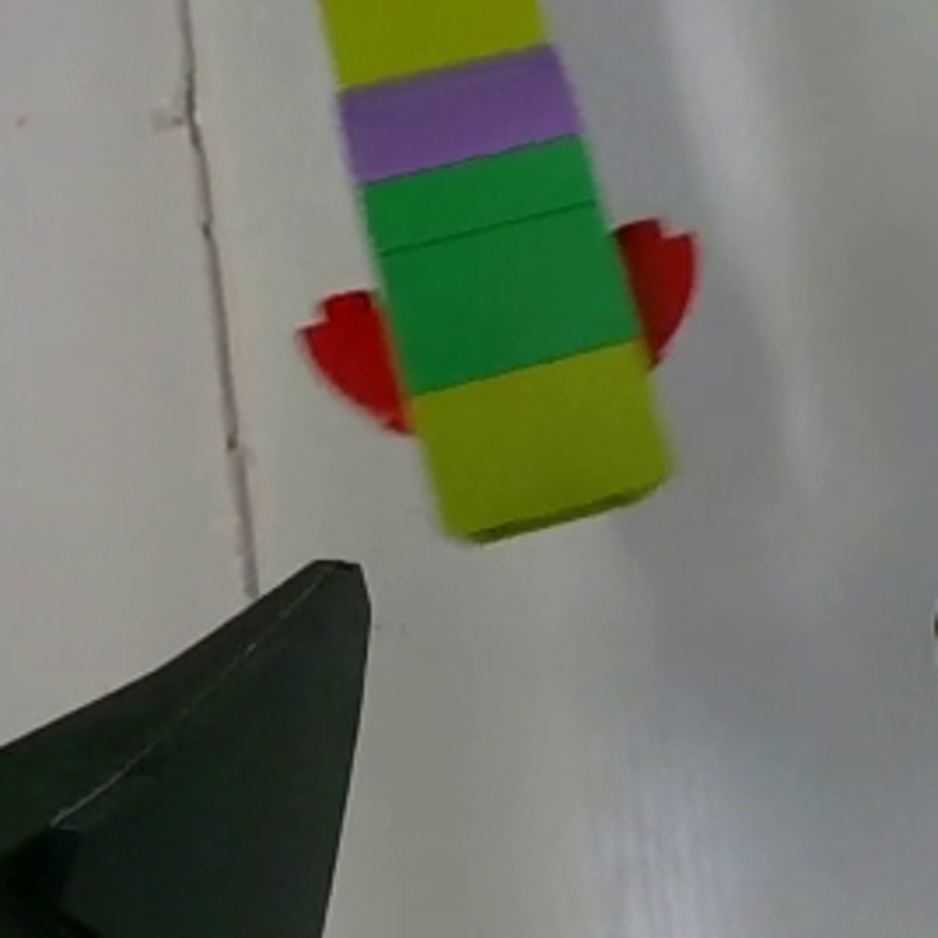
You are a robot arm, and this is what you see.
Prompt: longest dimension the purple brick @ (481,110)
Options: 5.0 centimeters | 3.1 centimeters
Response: 3.1 centimeters

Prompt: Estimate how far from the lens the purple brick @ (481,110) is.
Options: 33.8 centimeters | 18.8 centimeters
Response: 18.8 centimeters

